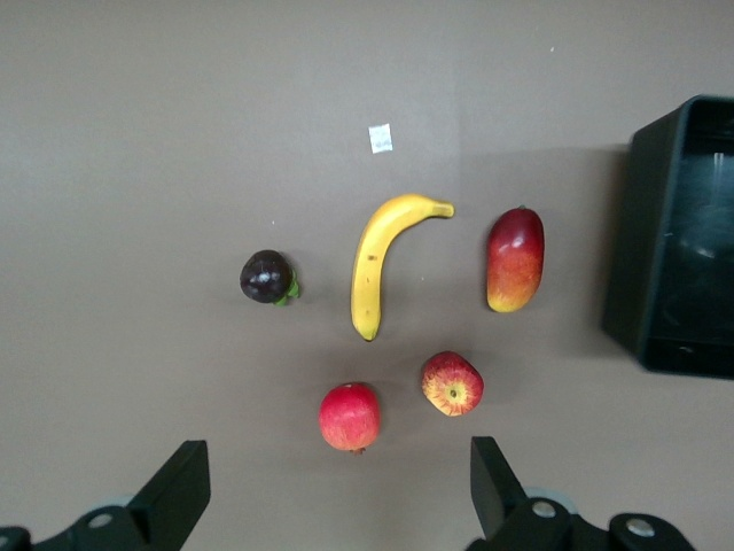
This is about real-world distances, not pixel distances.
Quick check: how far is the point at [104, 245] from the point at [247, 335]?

~0.210 m

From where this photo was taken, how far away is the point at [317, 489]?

It's 0.608 m away.

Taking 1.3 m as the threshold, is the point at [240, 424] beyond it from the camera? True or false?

False.

